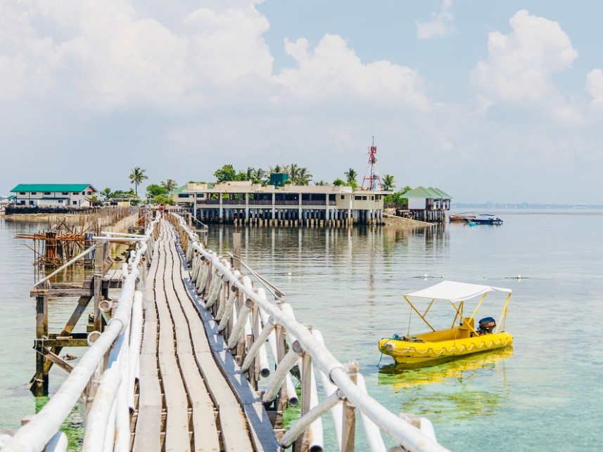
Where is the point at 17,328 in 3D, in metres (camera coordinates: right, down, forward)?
(-9.32, 3.37, 22.46)

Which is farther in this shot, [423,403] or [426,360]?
[426,360]

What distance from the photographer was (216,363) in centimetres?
954

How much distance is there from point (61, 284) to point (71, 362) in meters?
2.27

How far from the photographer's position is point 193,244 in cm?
2047

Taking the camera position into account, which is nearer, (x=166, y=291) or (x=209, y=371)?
(x=209, y=371)

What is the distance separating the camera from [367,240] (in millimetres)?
77889

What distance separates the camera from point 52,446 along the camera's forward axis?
3392 mm

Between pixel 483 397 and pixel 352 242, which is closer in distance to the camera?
pixel 483 397

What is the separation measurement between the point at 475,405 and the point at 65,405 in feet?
44.2

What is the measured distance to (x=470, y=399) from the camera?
1612 centimetres

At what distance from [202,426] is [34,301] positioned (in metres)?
23.2

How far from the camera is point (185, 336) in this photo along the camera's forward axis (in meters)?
11.2

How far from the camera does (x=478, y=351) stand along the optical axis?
67.9 feet

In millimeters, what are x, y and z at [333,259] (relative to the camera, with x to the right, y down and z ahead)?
(2353, 2516, 51181)

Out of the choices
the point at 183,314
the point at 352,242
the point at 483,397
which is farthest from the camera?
the point at 352,242

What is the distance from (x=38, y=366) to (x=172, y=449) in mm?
9948

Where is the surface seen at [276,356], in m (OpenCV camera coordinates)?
(-0.31, 1.58, 8.33)

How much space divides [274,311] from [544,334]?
18482 millimetres

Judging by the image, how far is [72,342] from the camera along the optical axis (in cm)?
1471

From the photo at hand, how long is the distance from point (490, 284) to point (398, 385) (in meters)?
23.9

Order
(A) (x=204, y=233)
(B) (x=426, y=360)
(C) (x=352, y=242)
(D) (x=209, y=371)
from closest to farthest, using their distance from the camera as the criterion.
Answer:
(D) (x=209, y=371)
(B) (x=426, y=360)
(A) (x=204, y=233)
(C) (x=352, y=242)

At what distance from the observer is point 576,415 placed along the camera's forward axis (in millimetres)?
15153
